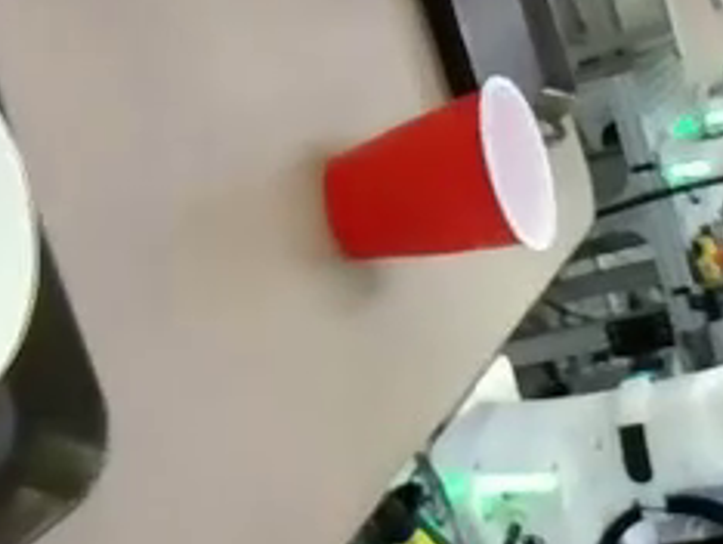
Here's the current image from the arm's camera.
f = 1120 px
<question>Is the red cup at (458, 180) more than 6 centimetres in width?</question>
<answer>yes</answer>
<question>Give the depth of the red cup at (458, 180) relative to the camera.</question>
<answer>~59.5 centimetres</answer>
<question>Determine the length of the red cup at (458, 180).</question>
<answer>~13.4 centimetres</answer>
